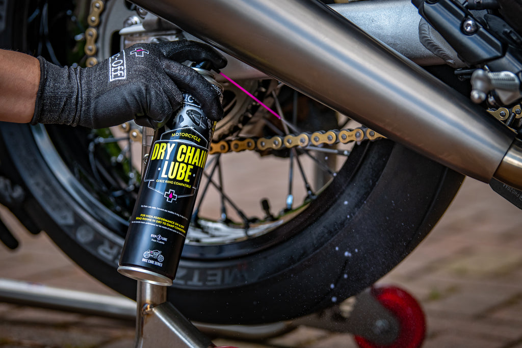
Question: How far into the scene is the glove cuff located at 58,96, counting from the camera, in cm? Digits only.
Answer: 99.9

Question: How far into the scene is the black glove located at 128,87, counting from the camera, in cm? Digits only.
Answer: 98.3

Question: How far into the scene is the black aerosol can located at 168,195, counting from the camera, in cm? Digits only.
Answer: 97.4

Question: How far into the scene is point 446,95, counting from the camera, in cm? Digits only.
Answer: 94.0

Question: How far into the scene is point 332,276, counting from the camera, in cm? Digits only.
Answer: 113.8

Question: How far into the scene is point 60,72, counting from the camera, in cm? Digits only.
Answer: 100.9

